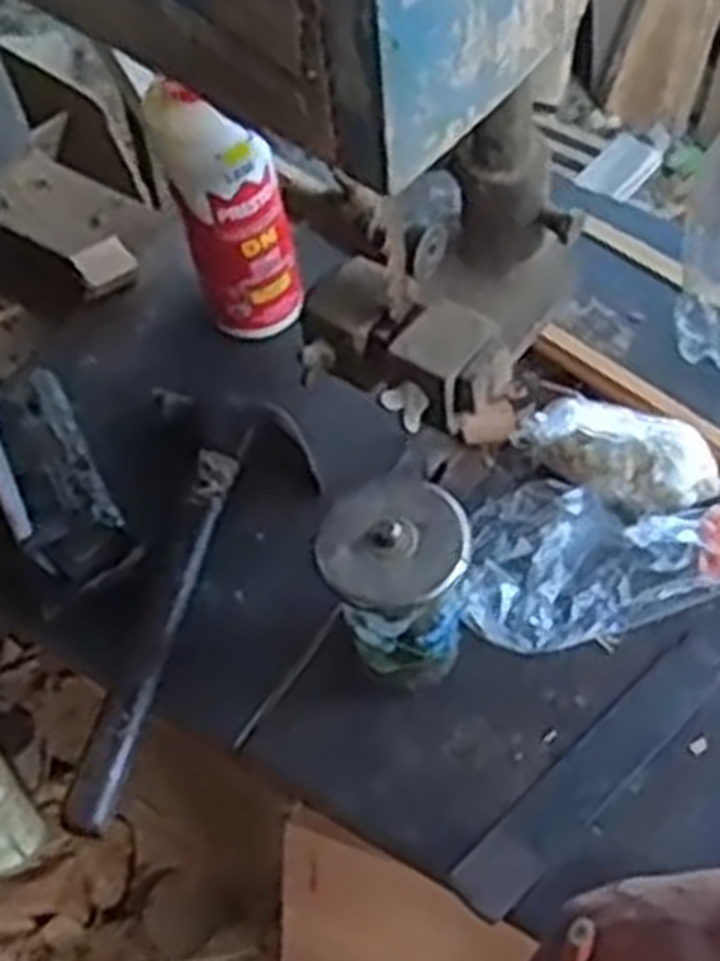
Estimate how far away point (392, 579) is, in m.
0.664
